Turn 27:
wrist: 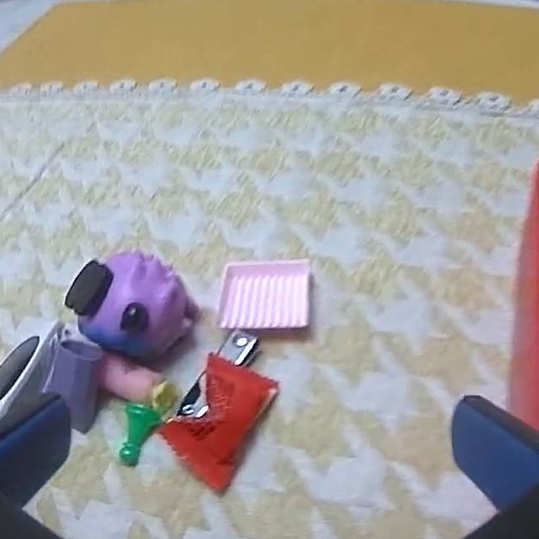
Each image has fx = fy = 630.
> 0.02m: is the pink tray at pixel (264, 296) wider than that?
Yes.
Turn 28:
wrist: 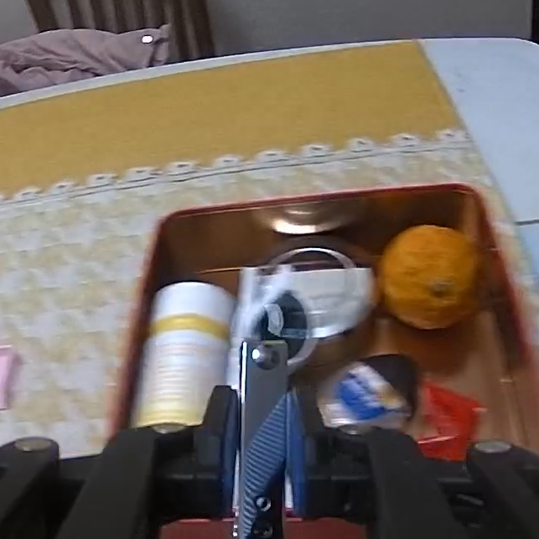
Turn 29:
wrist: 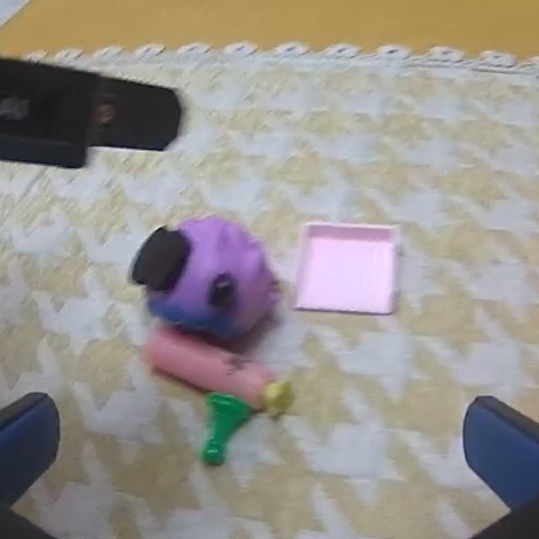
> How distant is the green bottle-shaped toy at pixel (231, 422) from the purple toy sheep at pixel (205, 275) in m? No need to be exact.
Estimated: 0.06m.
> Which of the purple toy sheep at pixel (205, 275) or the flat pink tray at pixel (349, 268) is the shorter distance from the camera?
The purple toy sheep is closest.
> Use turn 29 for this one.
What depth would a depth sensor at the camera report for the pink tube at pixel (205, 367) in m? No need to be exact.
Depth: 0.24m.
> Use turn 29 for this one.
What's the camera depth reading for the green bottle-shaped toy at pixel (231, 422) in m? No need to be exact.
That's 0.23m.
